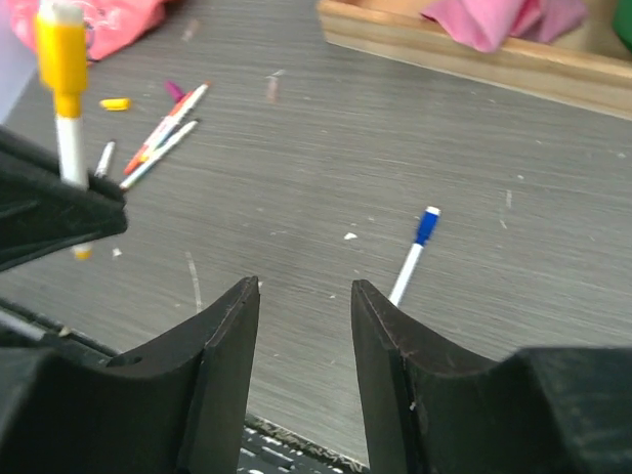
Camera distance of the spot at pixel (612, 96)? 364 millimetres.
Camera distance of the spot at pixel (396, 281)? 377 millimetres.
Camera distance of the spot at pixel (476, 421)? 46 millimetres.
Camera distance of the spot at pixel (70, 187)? 168 millimetres.
